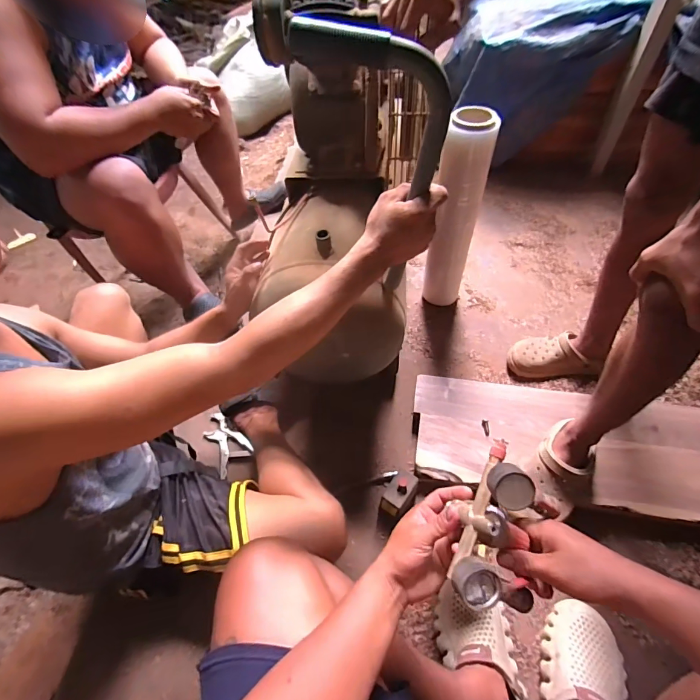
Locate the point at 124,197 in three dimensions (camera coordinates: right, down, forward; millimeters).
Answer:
(-482, -325, 803)

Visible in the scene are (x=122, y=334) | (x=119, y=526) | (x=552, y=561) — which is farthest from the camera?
(x=122, y=334)

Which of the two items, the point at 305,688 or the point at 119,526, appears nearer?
the point at 305,688

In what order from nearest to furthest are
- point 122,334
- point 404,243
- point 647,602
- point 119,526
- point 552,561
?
point 647,602, point 552,561, point 404,243, point 119,526, point 122,334

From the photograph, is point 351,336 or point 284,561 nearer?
point 284,561

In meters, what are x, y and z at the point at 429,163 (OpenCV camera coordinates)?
(0.095, -0.224, 0.453)

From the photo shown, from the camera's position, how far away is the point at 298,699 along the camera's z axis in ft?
1.145

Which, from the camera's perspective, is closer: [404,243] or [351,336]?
[404,243]

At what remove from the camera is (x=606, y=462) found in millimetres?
834

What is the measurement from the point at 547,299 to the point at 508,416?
1.596ft

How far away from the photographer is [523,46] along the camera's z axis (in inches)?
48.75

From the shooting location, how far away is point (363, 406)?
917 millimetres

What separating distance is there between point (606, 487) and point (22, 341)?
3.756ft

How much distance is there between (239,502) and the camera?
69.3 cm

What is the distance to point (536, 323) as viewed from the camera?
1144mm

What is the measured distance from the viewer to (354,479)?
2.908 feet

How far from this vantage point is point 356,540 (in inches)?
32.28

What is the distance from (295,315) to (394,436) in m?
0.552

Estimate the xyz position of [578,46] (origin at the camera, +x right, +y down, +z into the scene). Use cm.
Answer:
(73.6, -97.8, 121.5)

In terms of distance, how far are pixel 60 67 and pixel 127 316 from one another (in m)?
0.538

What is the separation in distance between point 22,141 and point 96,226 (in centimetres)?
19.1

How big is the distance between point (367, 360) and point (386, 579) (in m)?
0.446

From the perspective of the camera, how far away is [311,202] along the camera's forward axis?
0.786m
